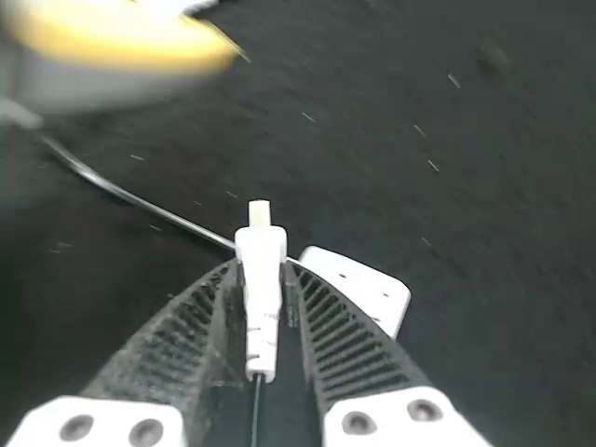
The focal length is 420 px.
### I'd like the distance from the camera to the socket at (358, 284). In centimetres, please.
Roughly 19.1 cm from the viewpoint.

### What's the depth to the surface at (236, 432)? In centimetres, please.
It's 17.1 cm away.

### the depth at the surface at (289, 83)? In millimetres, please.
Close to 233 mm.

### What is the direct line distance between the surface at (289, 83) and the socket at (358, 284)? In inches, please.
Looks like 4.6 in.

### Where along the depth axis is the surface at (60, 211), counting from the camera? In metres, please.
Estimated at 0.196 m.

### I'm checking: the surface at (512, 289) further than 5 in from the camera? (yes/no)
yes

